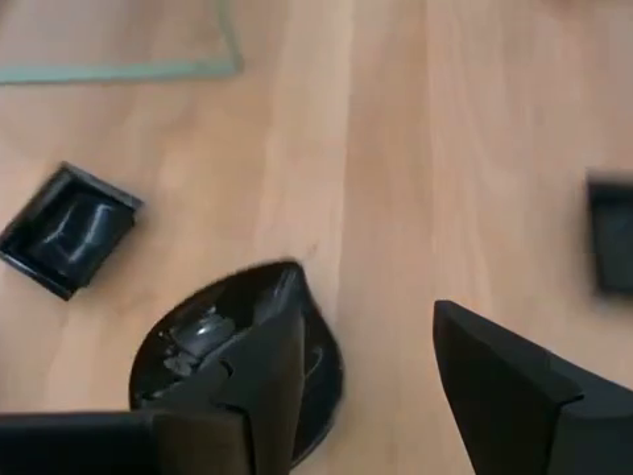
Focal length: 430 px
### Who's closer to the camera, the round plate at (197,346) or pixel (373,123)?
The closer one is the round plate at (197,346).

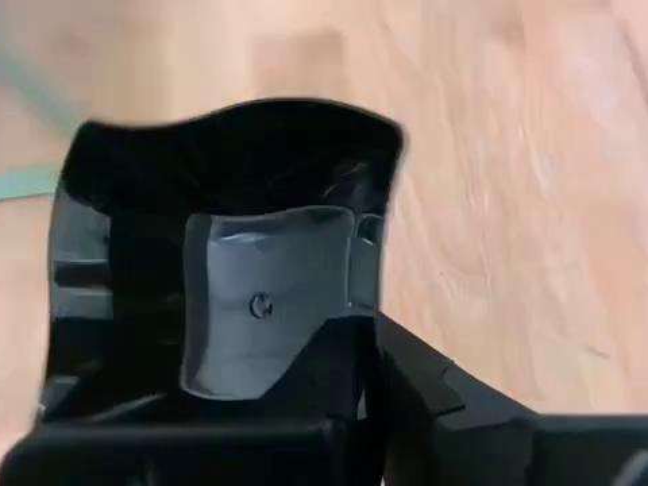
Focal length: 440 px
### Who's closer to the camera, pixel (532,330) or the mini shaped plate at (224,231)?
The closer one is the mini shaped plate at (224,231).

